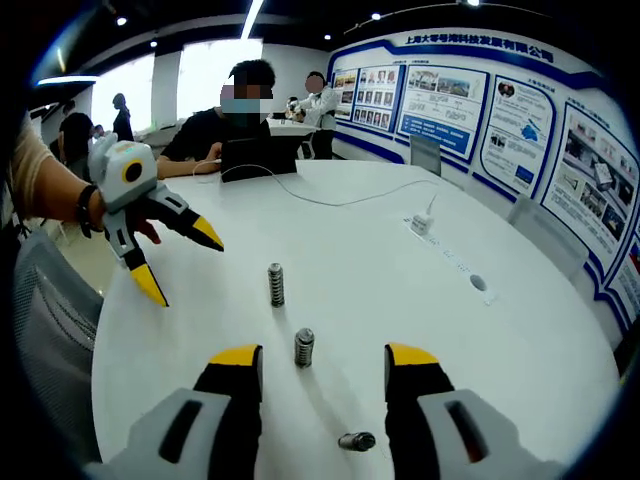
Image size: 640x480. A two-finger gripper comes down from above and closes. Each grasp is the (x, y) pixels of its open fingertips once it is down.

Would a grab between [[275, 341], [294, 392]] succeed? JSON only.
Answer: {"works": false, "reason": "slips"}

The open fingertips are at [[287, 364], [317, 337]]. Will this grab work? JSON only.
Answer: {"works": true}

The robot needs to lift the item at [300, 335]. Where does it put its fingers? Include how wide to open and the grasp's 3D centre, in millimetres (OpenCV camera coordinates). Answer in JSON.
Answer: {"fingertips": [[281, 348], [324, 352]], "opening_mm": 37, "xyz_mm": [-18, 89, 167]}

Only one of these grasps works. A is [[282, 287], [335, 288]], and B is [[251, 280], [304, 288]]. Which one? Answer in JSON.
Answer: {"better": "B", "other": "finger_hits_object"}

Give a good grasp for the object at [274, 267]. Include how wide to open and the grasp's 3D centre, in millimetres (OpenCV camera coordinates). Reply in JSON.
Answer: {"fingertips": [[264, 274], [289, 301]], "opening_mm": 48, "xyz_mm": [-52, 42, 222]}

